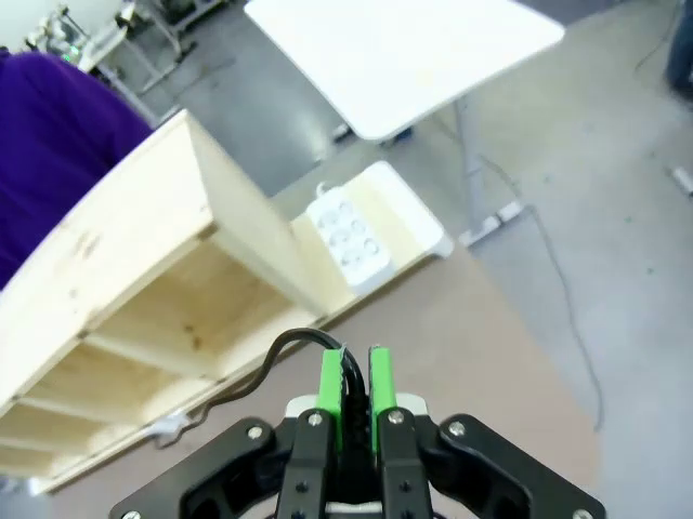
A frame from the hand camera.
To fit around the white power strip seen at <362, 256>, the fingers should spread 0.07 metres.
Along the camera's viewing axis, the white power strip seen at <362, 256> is 0.56 metres out.
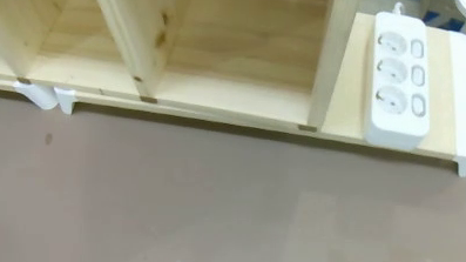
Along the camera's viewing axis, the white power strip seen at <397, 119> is 0.46 metres out.
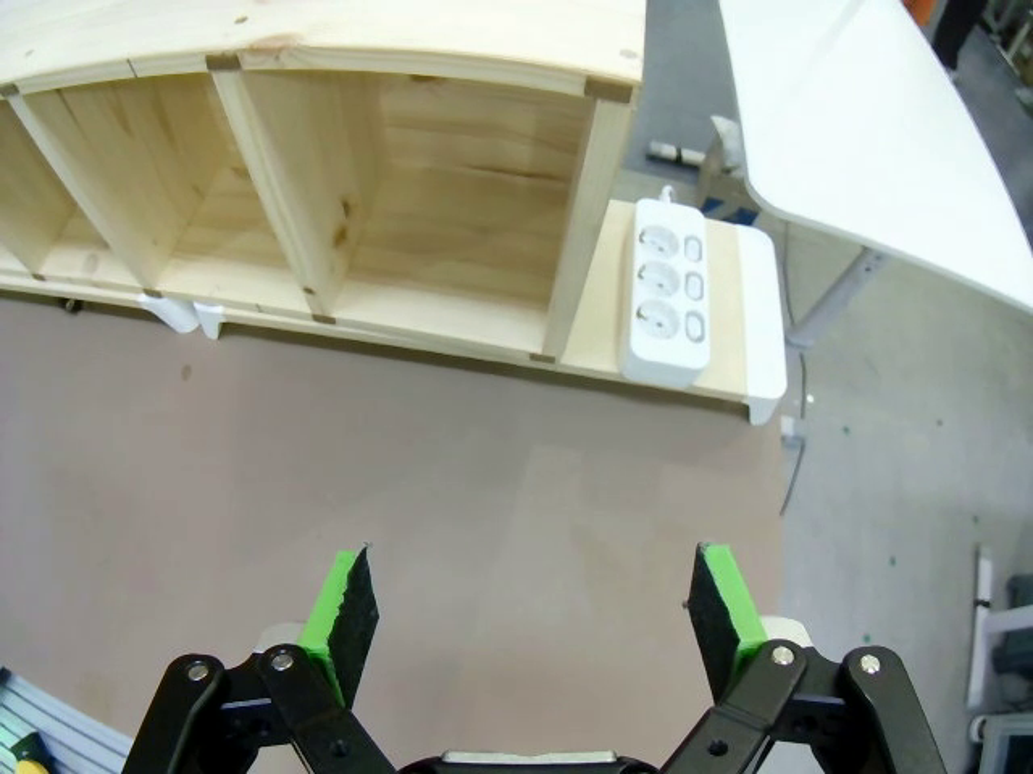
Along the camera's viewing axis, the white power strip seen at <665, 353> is 0.46 metres out.
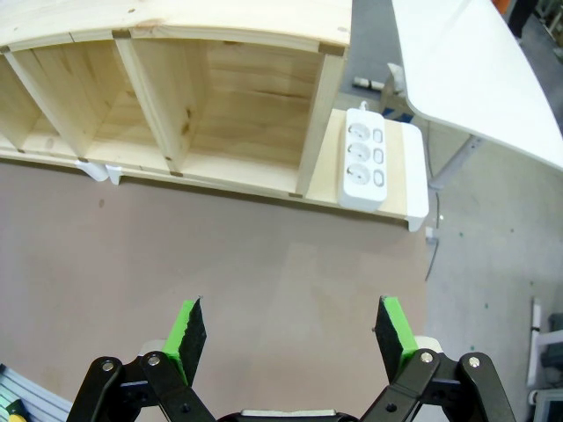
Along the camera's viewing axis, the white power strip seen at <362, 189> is 0.46 metres out.
